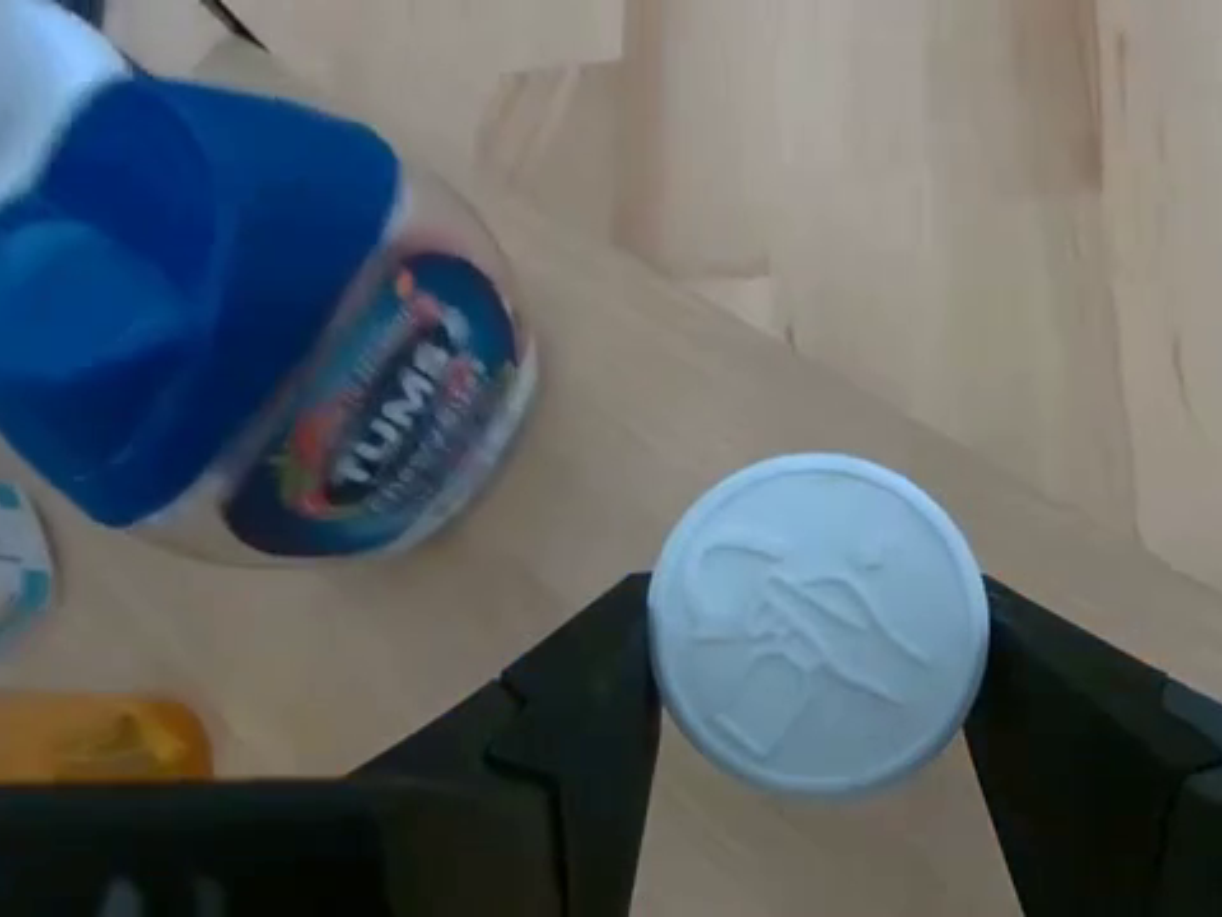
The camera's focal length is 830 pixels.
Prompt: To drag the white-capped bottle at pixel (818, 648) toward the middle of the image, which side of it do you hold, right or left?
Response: left

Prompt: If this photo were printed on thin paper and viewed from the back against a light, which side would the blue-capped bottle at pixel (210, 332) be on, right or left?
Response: right

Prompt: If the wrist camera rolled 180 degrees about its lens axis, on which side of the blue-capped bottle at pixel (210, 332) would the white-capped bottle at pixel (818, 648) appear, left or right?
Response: left

